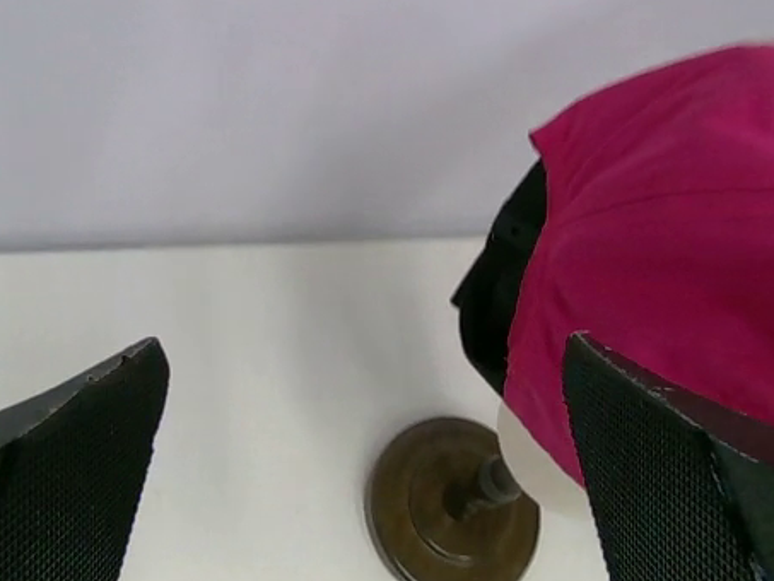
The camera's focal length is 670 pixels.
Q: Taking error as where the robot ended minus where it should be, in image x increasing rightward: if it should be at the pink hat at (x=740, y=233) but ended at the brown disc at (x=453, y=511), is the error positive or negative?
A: negative
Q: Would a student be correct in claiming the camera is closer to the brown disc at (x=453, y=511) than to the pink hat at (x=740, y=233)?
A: no
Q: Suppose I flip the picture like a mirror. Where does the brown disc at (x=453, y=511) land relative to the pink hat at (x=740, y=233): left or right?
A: right
